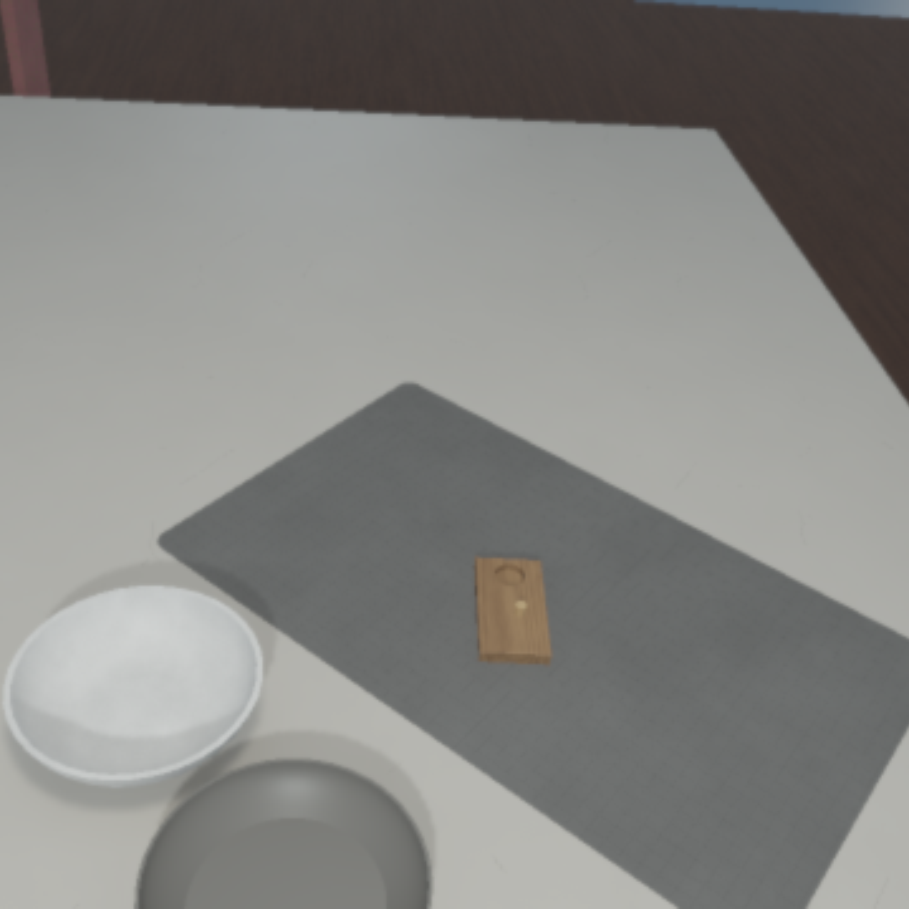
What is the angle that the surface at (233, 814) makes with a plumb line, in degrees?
50
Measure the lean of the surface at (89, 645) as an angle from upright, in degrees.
46
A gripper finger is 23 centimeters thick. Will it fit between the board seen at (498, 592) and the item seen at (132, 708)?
No.
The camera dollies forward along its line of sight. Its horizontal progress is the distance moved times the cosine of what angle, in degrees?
38
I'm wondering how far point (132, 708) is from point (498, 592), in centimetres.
21
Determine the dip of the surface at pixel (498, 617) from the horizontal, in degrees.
0
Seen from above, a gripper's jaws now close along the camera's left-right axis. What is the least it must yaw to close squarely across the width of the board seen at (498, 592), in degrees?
5
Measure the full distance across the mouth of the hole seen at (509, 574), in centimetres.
2
